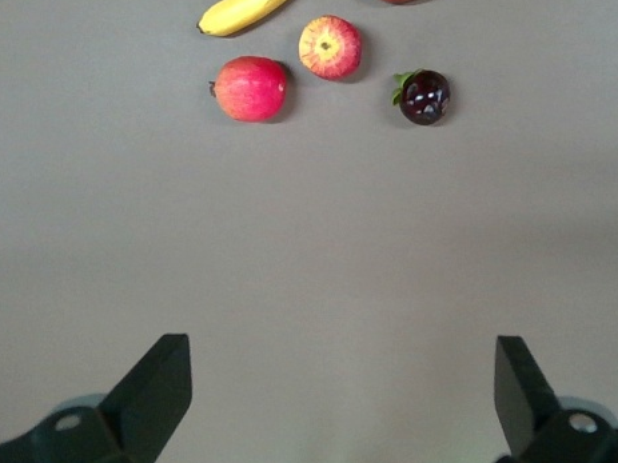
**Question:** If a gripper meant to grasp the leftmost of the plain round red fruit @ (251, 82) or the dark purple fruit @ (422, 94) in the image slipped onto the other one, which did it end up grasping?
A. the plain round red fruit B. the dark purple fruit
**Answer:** B

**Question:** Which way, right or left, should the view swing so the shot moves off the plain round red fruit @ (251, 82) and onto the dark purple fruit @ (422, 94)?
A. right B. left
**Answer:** A

